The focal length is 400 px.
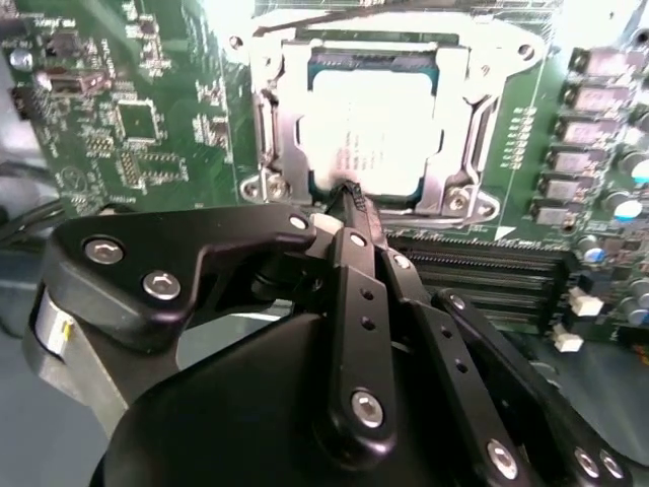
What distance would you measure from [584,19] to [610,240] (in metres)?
0.08

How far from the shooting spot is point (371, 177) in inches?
5.89

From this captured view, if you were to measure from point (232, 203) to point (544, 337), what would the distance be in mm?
147

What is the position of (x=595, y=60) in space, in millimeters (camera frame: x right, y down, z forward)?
(82, -54, 119)

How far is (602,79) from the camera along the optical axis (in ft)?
0.41

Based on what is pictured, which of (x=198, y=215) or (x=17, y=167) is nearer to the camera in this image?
(x=198, y=215)

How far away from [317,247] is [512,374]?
0.203ft

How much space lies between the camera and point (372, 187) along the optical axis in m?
0.15

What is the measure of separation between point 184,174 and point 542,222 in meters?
0.14

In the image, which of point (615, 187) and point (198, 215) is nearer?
point (198, 215)

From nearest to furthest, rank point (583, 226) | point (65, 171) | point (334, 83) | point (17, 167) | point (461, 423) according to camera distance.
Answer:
point (461, 423) < point (334, 83) < point (583, 226) < point (65, 171) < point (17, 167)

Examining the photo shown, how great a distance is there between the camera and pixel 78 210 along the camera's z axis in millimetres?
192

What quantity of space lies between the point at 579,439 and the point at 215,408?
78 mm

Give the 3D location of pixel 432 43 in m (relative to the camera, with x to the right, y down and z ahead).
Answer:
(0.034, -0.062, 0.125)

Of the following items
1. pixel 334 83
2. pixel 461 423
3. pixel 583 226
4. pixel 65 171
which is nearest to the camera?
pixel 461 423

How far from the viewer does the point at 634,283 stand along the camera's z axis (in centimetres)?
16.2

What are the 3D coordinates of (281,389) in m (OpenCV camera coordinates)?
(-0.007, 0.026, 0.071)

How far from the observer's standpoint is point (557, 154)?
135mm

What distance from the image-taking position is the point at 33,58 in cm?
15.4

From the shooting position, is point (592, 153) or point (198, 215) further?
point (592, 153)

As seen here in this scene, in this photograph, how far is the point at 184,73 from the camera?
0.15 metres

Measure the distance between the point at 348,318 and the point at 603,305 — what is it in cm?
14.6

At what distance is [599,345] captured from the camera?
0.18 metres
